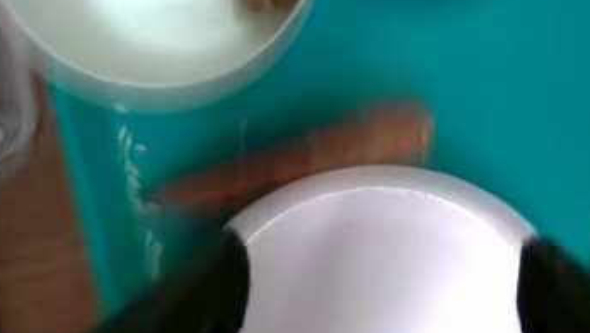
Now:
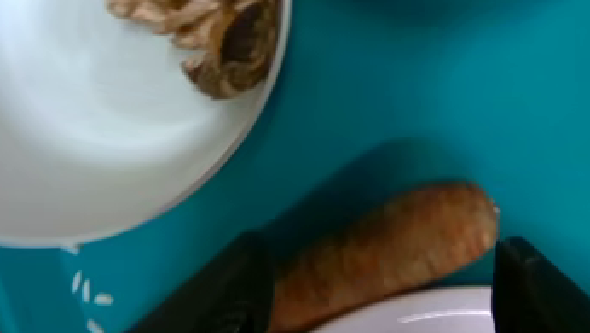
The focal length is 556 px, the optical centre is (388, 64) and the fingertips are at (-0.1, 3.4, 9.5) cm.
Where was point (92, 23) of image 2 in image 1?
out of view
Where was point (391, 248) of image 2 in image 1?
[359, 135]
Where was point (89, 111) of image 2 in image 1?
[155, 9]
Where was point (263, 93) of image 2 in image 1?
[294, 10]
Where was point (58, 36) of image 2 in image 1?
out of view
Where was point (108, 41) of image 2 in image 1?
out of view
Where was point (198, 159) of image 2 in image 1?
[239, 50]
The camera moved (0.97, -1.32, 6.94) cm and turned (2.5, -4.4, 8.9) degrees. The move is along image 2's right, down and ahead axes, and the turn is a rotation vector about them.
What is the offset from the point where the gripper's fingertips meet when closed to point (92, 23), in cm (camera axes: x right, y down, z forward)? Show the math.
Match in image 1: out of view, so can't triangulate
Depth by eye ≈ 16.9 cm
Right of the camera = (x - centre x) × depth / focal length = (92 - 388) × 16.9 / 556 = -9.0 cm
Down from the camera = (y - centre y) × depth / focal length = (23 - 64) × 16.9 / 556 = -1.2 cm
Offset = (right, down, depth) - fingertips = (-9.0, -1.2, 16.9) - (-0.1, 3.4, 9.5) = (-8.9, -4.6, 7.4) cm
Between the fingers? no
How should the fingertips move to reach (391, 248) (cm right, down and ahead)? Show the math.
Match in image 1: (359, 135)
Lens distortion: small
Corrected for the turn = (359, 135) rotated by (-2.5, 4.4, -8.9) degrees = (415, 160)
Disparity in y = 160 - 248 = -88 px
Pixels from centre = 160 - 64 = 96 px
Depth = (focal length × move down - pixels from centre × move ahead) / disparity = (556 × (-1.32) - 96 × 6.94) / (-88) = (-733.92 - 666.24) / (-88) = -1400.16 / (-88) = 15.9 cm
Right of the camera = (x - centre x) × depth / focal length = (391 - 388) × 15.9 / 556 = 0.1 cm
Down from the camera = (y - centre y) × depth / focal length = (248 - 64) × 15.9 / 556 = 5.3 cm
Offset = (right, down, depth) - fingertips = (0.1, 5.3, 15.9) - (-0.1, 3.4, 9.5) = (0.2, 1.9, 6.4) cm
Between the fingers? no
